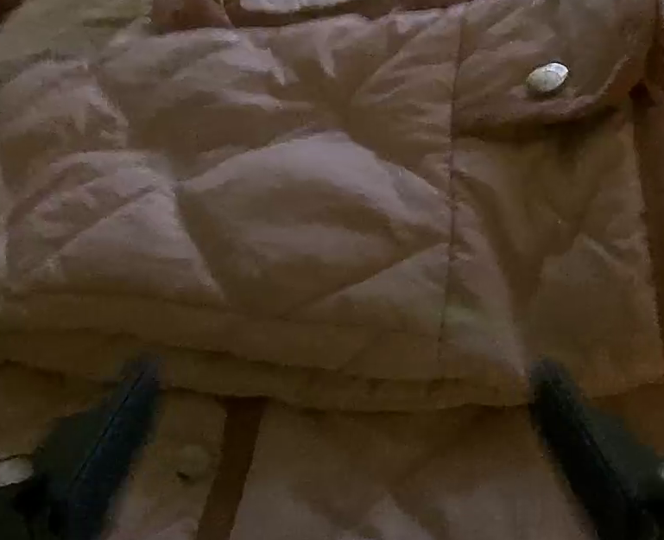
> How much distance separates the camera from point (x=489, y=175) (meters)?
Its depth is about 0.156 meters.
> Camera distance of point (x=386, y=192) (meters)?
I'd say 0.160 meters.
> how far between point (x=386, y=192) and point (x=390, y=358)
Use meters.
Close to 0.050 meters.
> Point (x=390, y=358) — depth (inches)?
Maybe 5.9 inches.
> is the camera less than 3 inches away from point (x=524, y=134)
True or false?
false
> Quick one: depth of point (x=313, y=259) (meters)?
Roughly 0.156 meters.
